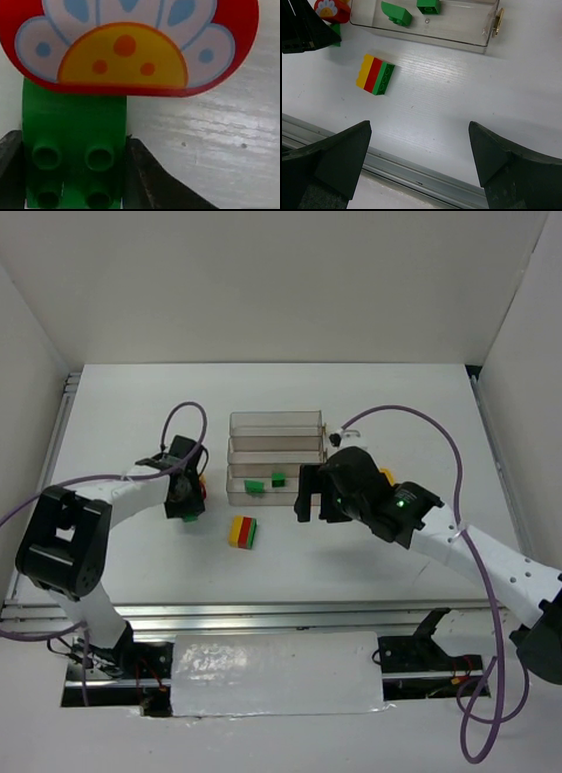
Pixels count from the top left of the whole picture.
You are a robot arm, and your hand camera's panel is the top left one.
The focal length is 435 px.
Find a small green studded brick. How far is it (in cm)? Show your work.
Pixel: (75, 148)
Opposite edges: (23, 145), (125, 147)
Size in pixels = sqrt((125 - 23)^2 + (147 - 145)^2) = 102 px
Physical size ≈ 3.2 cm
Distance from the camera = focal length * physical size / size in pixels = 435 * 3.2 / 102 = 13.6 cm
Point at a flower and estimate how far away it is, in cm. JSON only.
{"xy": [127, 17], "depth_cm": 10.3}
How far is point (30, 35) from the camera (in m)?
0.104
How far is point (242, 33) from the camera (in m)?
0.105
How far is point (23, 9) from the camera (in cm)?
10.2
